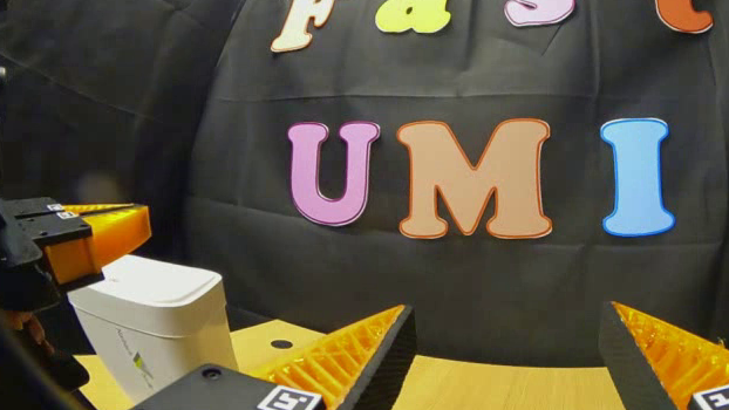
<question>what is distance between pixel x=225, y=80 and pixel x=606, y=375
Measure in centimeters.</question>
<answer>About 149.1cm.</answer>
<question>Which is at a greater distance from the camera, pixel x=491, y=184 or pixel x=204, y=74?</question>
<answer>Pixel x=204, y=74.</answer>
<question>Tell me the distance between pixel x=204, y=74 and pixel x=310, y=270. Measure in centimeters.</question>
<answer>About 93.0cm.</answer>
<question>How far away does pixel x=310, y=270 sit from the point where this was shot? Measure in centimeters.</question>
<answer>About 102.8cm.</answer>
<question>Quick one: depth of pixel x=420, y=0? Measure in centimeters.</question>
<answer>About 103.2cm.</answer>
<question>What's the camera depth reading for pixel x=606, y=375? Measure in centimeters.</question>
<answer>About 61.1cm.</answer>
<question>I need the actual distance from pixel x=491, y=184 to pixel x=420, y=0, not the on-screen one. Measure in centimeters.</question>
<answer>About 70.8cm.</answer>
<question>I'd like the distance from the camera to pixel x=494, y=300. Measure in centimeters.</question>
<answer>About 78.8cm.</answer>
